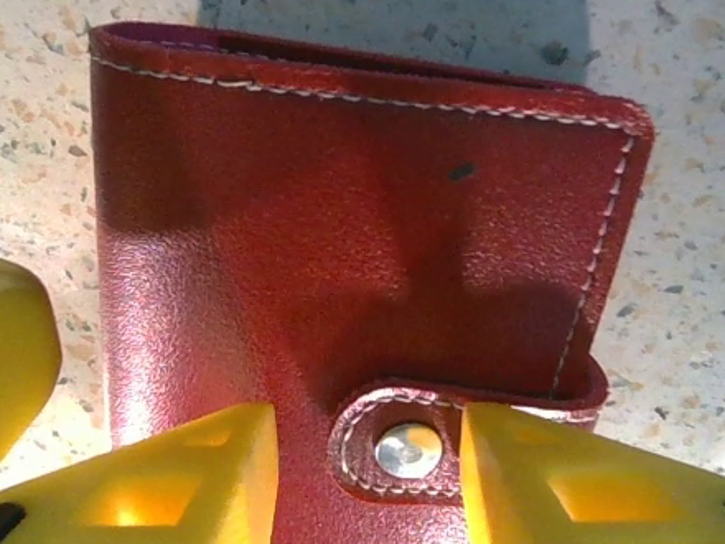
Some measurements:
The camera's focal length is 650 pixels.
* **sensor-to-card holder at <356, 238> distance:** 0.084 m
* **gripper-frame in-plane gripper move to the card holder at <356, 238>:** 0.002 m left, 0.030 m up
